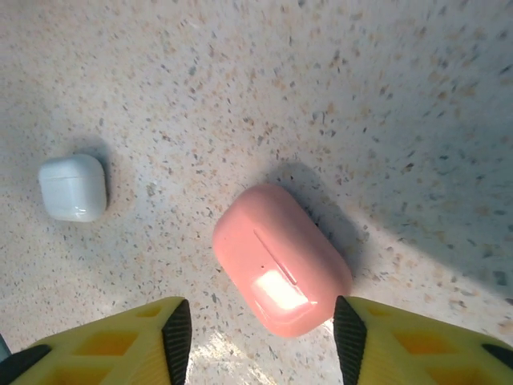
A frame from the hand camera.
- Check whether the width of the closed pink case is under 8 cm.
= Yes.
